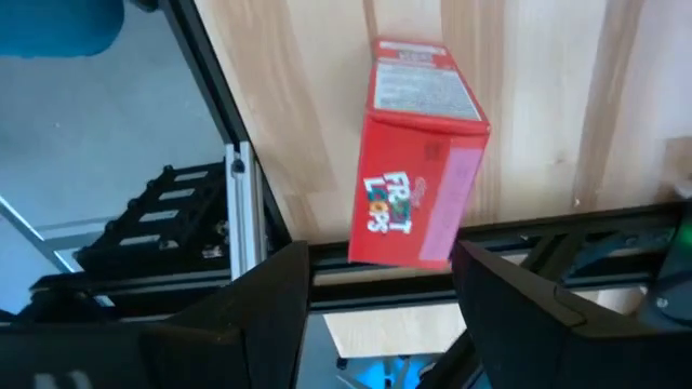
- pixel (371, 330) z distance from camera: 15 inches
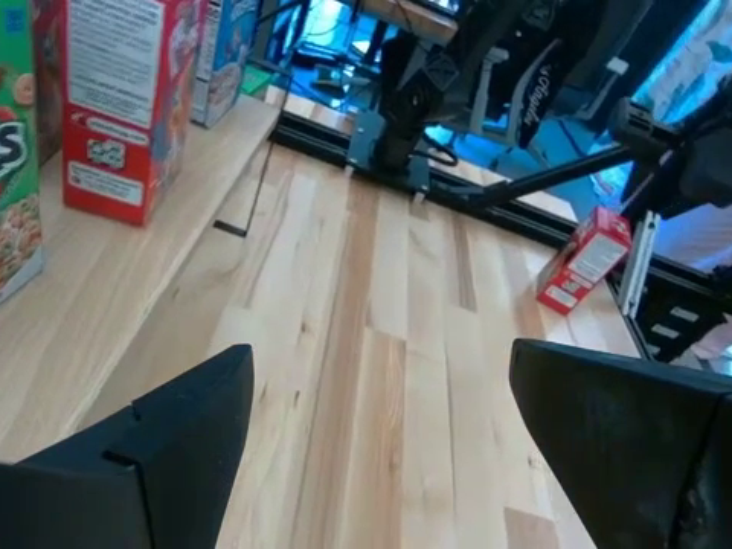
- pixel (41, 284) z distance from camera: 8 inches
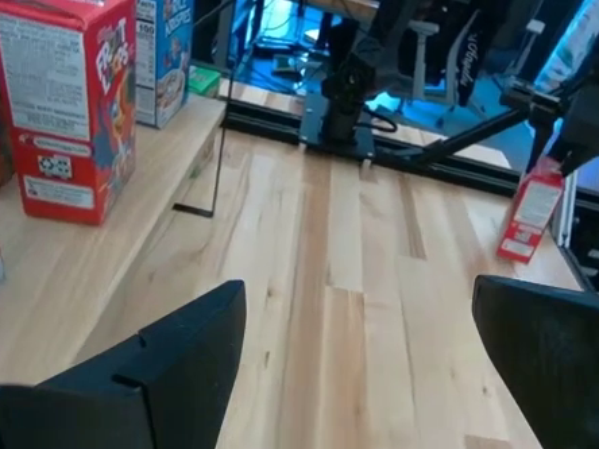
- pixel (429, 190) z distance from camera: 28 inches
